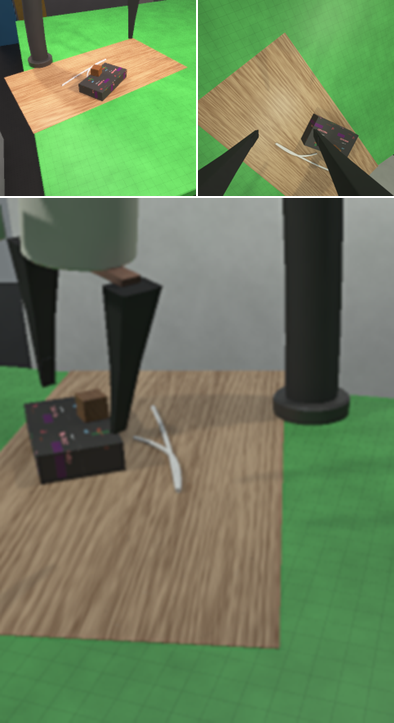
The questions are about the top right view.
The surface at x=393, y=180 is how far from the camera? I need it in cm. 54.0 centimeters
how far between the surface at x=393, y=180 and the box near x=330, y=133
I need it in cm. 63.3 centimeters
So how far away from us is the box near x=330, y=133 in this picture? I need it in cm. 26.4 centimeters
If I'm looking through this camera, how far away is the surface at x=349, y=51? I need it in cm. 28.0 centimeters
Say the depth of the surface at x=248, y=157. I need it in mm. 253 millimeters
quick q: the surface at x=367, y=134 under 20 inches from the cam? yes
